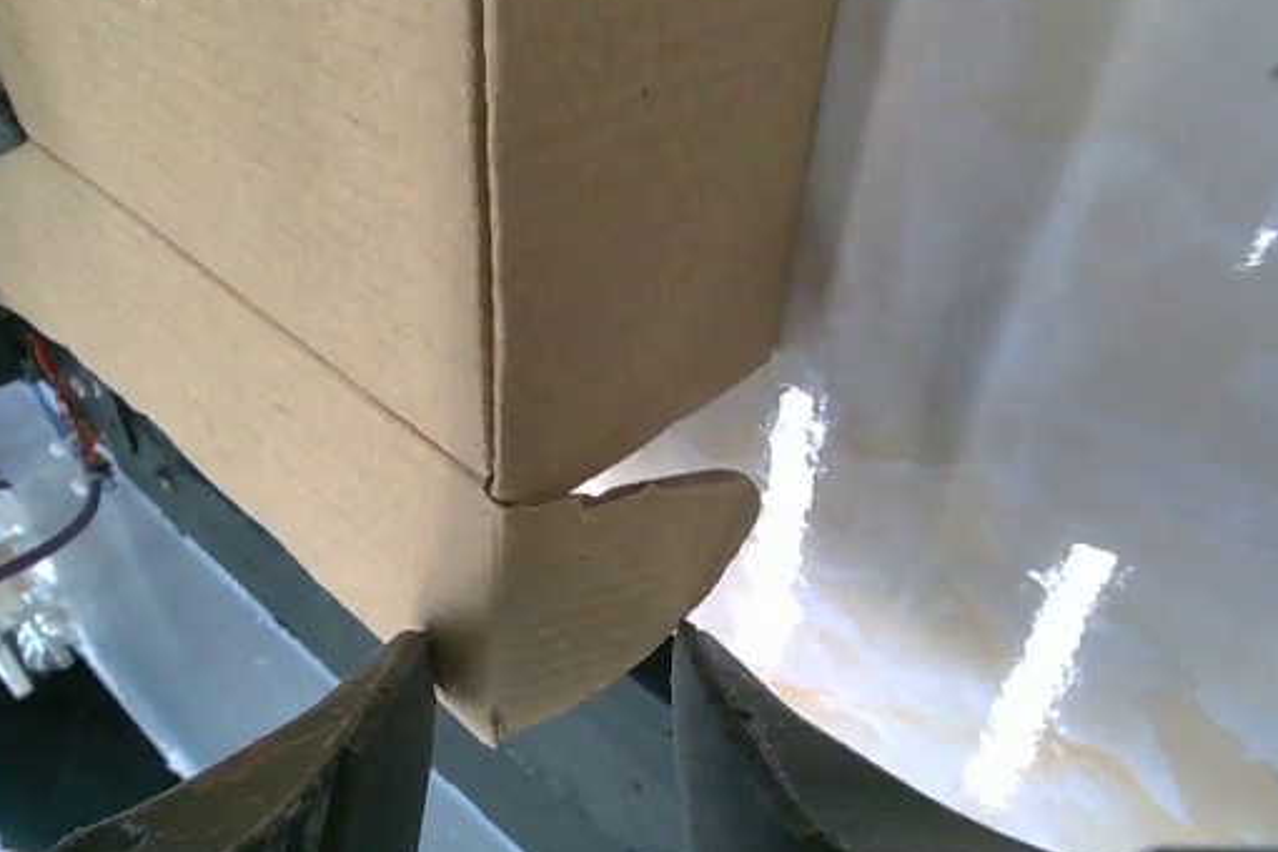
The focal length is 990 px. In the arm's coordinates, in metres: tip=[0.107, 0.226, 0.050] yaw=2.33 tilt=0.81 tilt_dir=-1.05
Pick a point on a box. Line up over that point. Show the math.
Box: at (404, 196)
Going straight down, the gripper lands at: (554, 645)
Error right in the image ≈ -0.009 m
Error up in the image ≈ 0.071 m
Image right, in the arm's axes = (cos(yaw), sin(yaw)) = (cos(2.33), sin(2.33)) = (-0.688, 0.725)
Image up, in the arm's axes = (-sin(yaw), cos(yaw)) = (-0.725, -0.688)
Move = error right × image right + error up × image up = -0.009 × (-0.688, 0.725) + 0.071 × (-0.725, -0.688) = (-0.045, -0.055) m
Goal = tip + move = (0.107, 0.226) + (-0.045, -0.055) = (0.062, 0.171) m
Distance to move = √((-0.045)² + (-0.055)²) = 0.071 m
Lined up before the move (within 0.02 m)? 0.071 ≥ 0.02, so no
